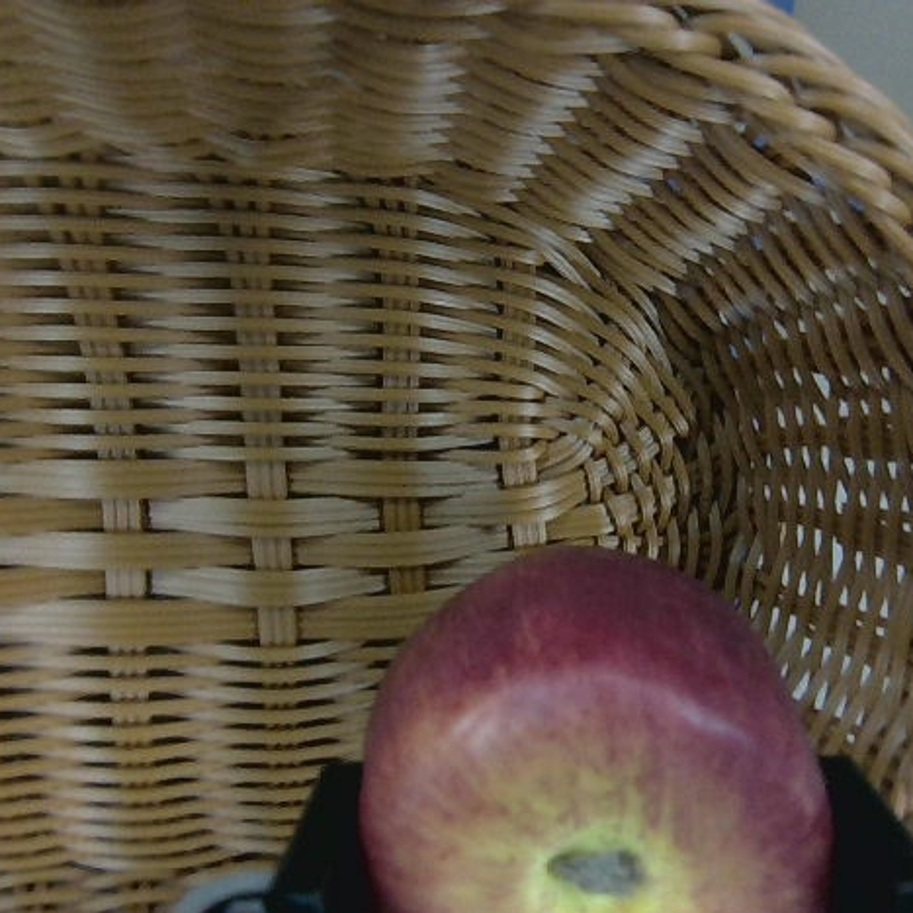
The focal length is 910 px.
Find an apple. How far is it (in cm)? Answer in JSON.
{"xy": [593, 767], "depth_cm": 11.7}
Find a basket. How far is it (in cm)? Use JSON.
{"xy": [302, 311], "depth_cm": 20.1}
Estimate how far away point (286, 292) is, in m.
0.198
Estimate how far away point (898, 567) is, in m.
0.201
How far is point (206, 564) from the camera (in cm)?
20.3
